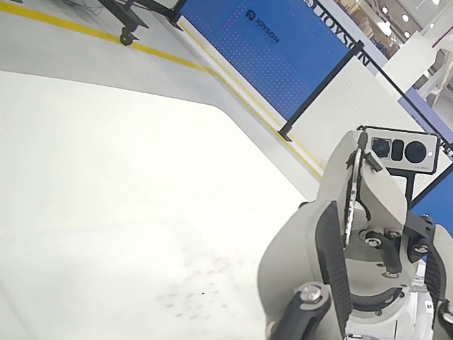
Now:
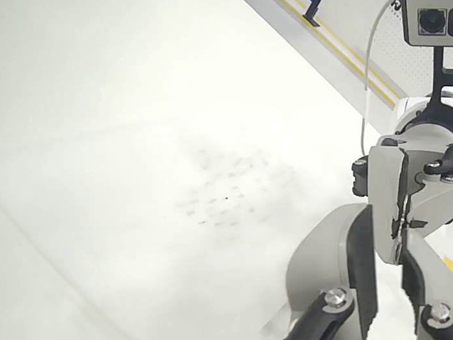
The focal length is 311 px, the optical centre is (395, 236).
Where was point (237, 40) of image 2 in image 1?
[227, 156]
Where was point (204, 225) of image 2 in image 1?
[180, 317]
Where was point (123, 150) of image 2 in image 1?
[117, 244]
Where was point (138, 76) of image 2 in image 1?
[139, 181]
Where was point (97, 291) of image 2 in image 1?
out of view
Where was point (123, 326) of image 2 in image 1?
out of view
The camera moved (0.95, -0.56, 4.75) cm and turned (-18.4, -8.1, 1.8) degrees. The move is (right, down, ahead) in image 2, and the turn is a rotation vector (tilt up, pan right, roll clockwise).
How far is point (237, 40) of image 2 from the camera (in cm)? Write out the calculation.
Match in image 1: (227, 156)
Lens distortion: too large to triangulate
Estimated depth ≈ 44.1 cm
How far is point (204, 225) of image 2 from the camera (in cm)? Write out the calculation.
Match in image 1: (180, 317)
Lens distortion: too large to triangulate
Estimated depth ≈ 25.4 cm
